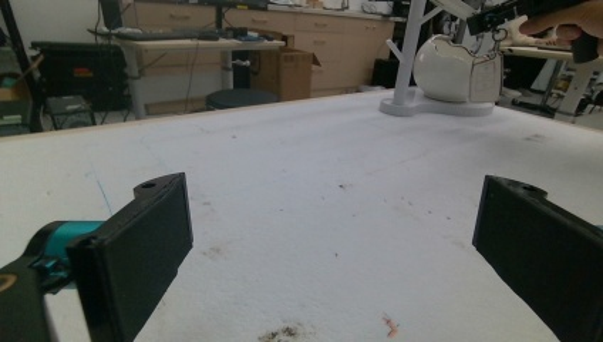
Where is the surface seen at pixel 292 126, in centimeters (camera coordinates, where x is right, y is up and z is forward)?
(-1.3, 6.0, 41.5)

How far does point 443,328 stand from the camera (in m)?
0.153

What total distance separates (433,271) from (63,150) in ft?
1.139

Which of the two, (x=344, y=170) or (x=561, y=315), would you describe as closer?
(x=561, y=315)

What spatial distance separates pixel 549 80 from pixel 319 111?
4404 mm

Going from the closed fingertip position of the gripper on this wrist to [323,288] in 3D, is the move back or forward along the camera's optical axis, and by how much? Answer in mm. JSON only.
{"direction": "forward", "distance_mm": 57}

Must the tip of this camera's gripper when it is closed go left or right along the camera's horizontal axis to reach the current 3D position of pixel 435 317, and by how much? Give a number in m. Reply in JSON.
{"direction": "right", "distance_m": 0.060}

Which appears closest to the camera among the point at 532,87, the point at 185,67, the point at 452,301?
the point at 452,301

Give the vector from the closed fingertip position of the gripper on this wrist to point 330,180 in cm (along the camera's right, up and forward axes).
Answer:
(1.7, -0.1, 17.1)

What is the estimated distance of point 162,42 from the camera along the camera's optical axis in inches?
51.45

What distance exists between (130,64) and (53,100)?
38.8 centimetres

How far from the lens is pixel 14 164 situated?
0.272 metres

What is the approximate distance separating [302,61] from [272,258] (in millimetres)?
2292

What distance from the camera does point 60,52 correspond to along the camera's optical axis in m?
2.109

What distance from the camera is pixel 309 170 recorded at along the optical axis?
300 mm

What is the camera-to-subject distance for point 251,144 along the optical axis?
1.144ft

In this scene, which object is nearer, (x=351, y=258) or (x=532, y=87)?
(x=351, y=258)

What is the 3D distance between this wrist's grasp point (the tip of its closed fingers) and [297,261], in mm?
89

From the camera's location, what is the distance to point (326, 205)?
24.5 cm

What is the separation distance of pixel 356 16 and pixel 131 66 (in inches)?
89.41

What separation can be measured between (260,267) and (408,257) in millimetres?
94

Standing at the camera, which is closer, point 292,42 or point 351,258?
point 351,258

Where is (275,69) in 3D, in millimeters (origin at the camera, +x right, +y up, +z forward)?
(-196, 753, 2284)

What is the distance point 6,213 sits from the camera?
0.211 m

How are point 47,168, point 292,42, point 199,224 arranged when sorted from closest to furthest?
point 199,224, point 47,168, point 292,42

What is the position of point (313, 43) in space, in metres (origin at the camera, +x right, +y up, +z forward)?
(0.112, 1.199, 2.900)

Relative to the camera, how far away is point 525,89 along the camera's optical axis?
3618 mm
